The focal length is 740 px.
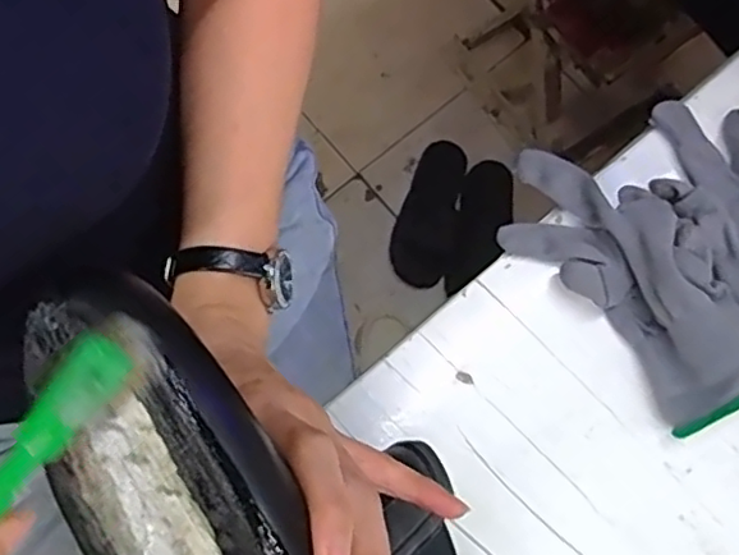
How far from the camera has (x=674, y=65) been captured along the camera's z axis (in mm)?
1293

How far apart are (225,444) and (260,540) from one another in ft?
0.094

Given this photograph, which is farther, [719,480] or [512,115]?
[512,115]

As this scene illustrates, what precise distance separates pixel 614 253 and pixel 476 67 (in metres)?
0.971

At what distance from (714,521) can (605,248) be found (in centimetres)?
15.7

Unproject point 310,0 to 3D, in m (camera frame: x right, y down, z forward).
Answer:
(-0.029, -0.133, 0.357)

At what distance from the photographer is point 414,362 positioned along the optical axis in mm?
415

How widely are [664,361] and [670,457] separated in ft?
0.173

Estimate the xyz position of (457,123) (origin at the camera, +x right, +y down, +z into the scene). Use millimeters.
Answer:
(152, -268, 1288)

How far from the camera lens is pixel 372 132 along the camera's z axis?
1.289 metres

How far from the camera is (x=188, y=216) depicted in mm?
338

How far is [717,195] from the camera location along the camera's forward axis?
42.7 centimetres

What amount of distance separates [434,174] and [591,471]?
888 millimetres

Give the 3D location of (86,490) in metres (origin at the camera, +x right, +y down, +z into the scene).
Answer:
(-0.092, 0.069, 0.240)

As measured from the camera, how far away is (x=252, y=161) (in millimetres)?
346

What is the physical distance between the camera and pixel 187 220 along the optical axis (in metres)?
0.338

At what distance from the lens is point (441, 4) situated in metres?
1.346

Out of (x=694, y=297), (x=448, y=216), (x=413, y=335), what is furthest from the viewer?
(x=448, y=216)

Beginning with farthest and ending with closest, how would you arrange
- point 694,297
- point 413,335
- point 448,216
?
point 448,216 → point 413,335 → point 694,297

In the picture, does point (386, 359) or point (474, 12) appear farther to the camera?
point (474, 12)

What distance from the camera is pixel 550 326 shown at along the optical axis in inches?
16.49

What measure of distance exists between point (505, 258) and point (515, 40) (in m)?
0.978

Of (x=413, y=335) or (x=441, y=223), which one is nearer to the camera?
(x=413, y=335)
